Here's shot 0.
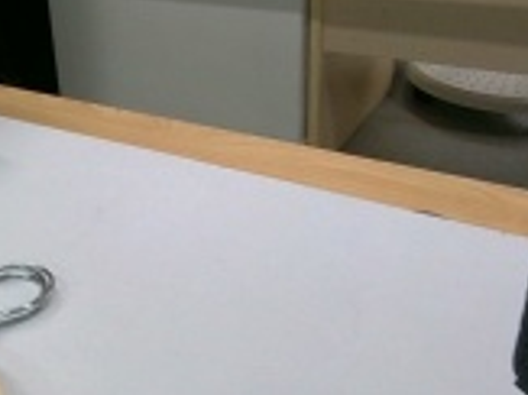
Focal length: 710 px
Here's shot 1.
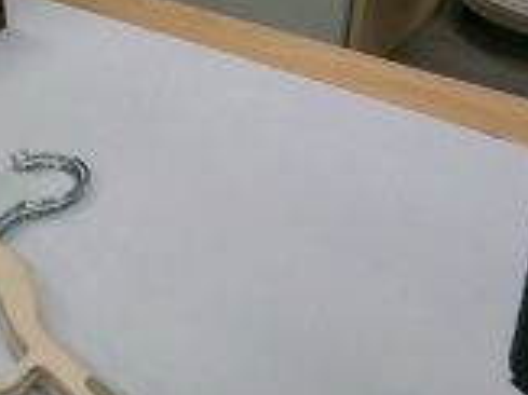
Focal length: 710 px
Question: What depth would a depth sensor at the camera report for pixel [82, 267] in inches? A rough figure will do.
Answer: 13 inches

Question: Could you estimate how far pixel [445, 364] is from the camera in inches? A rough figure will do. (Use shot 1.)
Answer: 12 inches

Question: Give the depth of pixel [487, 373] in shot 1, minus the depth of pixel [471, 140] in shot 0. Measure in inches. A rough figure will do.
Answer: -63 inches

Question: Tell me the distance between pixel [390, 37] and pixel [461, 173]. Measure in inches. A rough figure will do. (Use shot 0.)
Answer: 16 inches

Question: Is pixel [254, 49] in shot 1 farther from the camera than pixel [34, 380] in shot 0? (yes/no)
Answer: Yes

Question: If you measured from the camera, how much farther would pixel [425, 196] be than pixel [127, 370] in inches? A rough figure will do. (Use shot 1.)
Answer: 4 inches

